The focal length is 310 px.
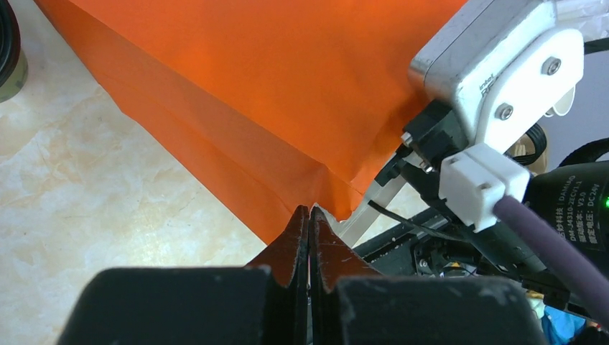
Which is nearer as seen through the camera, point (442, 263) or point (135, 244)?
point (135, 244)

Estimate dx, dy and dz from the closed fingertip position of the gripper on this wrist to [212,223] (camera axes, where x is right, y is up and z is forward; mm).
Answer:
(-108, -37, 199)

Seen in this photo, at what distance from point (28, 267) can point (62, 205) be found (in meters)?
0.057

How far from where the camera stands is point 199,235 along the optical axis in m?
0.341

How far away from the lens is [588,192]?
130 millimetres

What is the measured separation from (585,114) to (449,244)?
0.385 meters

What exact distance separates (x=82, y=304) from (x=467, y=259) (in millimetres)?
575

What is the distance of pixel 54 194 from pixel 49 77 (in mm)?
102

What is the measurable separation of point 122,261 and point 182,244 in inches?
2.26

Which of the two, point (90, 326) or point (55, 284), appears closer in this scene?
point (90, 326)

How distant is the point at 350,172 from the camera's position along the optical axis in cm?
12.9

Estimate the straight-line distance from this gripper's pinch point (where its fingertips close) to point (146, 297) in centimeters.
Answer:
12.0

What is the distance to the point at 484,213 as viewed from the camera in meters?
0.121

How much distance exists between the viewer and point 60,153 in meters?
0.272

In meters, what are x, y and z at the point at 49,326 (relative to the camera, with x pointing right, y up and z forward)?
(-0.234, -0.139, 0.277)

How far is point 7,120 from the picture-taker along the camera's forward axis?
25.2 centimetres

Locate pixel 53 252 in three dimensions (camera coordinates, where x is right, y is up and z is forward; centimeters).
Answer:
(-22.9, -7.2, 27.4)

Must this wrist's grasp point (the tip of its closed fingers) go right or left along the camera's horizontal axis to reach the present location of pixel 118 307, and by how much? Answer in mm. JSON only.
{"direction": "left", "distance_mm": 19}

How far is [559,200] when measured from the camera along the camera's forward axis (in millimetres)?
140

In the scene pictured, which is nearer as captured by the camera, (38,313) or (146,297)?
(146,297)

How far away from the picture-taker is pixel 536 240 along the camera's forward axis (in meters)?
0.102

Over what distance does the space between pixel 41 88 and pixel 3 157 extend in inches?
2.55

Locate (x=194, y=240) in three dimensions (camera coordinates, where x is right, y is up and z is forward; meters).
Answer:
(-0.126, -0.074, 0.338)

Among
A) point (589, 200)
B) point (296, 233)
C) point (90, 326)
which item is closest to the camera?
point (90, 326)

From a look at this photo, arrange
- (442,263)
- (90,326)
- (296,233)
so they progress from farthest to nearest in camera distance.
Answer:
(442,263) → (296,233) → (90,326)

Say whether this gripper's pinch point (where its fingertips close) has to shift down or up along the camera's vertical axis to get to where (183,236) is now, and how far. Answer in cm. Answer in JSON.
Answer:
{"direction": "down", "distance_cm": 5.0}

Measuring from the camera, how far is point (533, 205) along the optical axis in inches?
6.02
